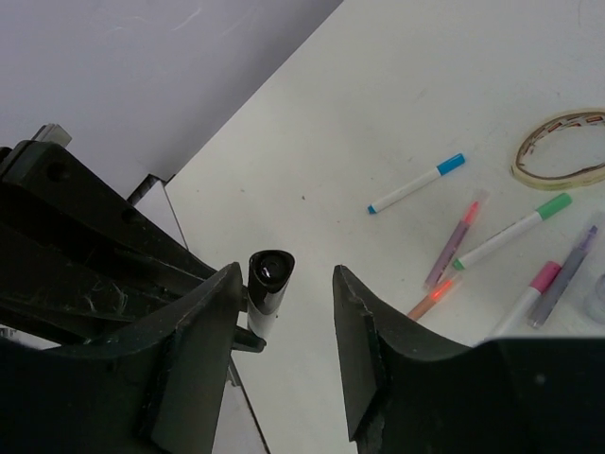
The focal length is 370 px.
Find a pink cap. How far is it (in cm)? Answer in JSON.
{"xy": [546, 274], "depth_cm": 33.7}
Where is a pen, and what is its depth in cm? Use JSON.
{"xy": [561, 200], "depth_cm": 35.0}
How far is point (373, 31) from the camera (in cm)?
55.6
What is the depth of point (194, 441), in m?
0.085
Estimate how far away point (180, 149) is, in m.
0.723
